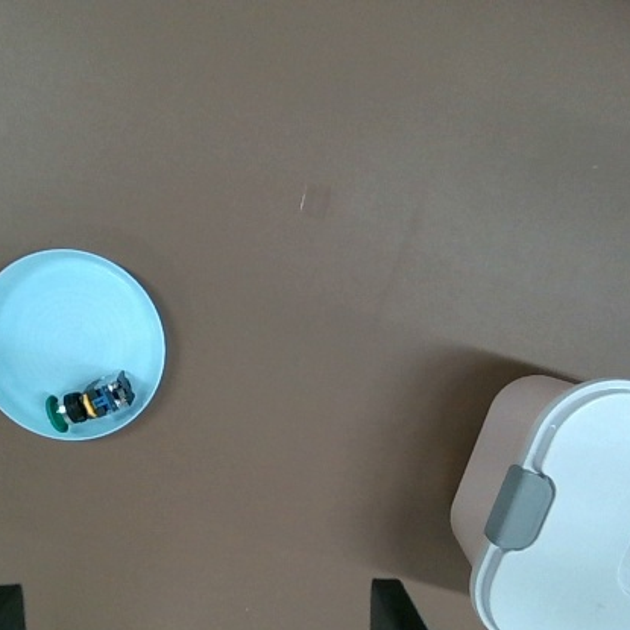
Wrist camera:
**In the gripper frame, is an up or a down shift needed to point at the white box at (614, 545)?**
Down

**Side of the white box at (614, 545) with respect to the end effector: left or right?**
Right

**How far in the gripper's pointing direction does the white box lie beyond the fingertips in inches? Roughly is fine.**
About 11 inches

